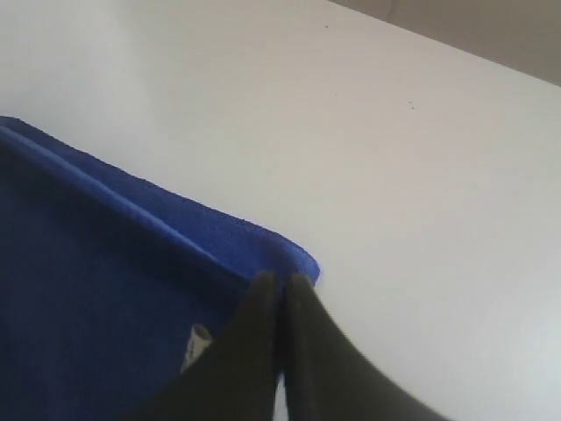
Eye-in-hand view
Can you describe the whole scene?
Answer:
A dark blue piece of cloth lies on a plain, pale surface that fills most of the view. A dark, out-of-focus shape rises from the bottom edge in front of the cloth, with a small tan patch beside it.
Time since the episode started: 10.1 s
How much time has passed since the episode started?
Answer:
10.1 seconds
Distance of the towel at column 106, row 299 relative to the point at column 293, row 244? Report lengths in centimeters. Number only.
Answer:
11.4
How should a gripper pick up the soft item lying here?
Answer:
Pinch it gently by an edge or corner and lift slowly so it doesn't bunch up or slip.
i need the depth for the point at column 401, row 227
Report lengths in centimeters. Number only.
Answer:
29.0
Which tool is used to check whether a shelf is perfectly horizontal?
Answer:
A spirit level
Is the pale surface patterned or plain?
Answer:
It looks plain, with only a few tiny specks on it.
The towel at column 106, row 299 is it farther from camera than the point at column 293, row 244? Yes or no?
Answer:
No
